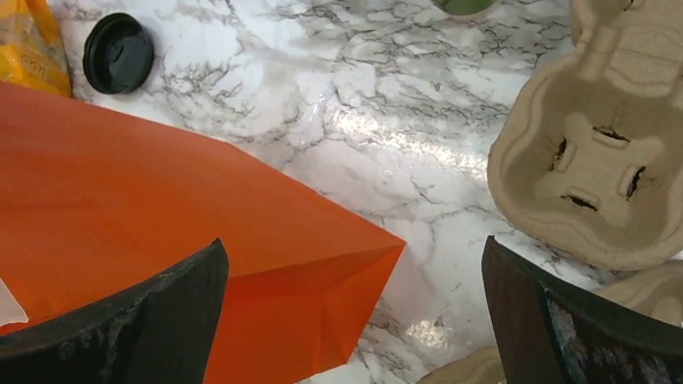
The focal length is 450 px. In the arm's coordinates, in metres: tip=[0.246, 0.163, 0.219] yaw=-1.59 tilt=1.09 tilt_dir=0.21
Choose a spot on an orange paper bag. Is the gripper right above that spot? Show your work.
Orange paper bag: pixel (111, 196)
Going straight down, the gripper lands at: (474, 263)
Error right in the image: about -0.125 m
Error up in the image: about 0.029 m
Image right, in the arm's axes = (cos(yaw), sin(yaw)) = (cos(-1.59), sin(-1.59)) = (-0.019, -1.000)
Image up, in the arm's axes = (-sin(yaw), cos(yaw)) = (1.000, -0.019)
Move = error right * image right + error up * image up = -0.125 * (-0.019, -1.000) + 0.029 * (1.000, -0.019) = (0.031, 0.124) m
New position = tip + move = (0.246, 0.163) + (0.031, 0.124) = (0.277, 0.287) m
Distance to move = sqrt(0.031^2 + 0.124^2) = 0.128 m
Lined up (within 0.02 m)? 0.128 >= 0.02, so no
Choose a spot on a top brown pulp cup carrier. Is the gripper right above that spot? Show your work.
Top brown pulp cup carrier: pixel (611, 158)
Going straight down, the gripper lands at: (474, 263)
Error right in the image: about 0.093 m
Error up in the image: about 0.059 m
Image right, in the arm's axes = (cos(yaw), sin(yaw)) = (cos(-1.59), sin(-1.59)) = (-0.019, -1.000)
Image up, in the arm's axes = (-sin(yaw), cos(yaw)) = (1.000, -0.019)
Move = error right * image right + error up * image up = 0.093 * (-0.019, -1.000) + 0.059 * (1.000, -0.019) = (0.057, -0.094) m
New position = tip + move = (0.246, 0.163) + (0.057, -0.094) = (0.303, 0.069) m
Distance to move = sqrt(0.057^2 + (-0.094)^2) = 0.110 m
Lined up (within 0.02 m)? 0.110 >= 0.02, so no
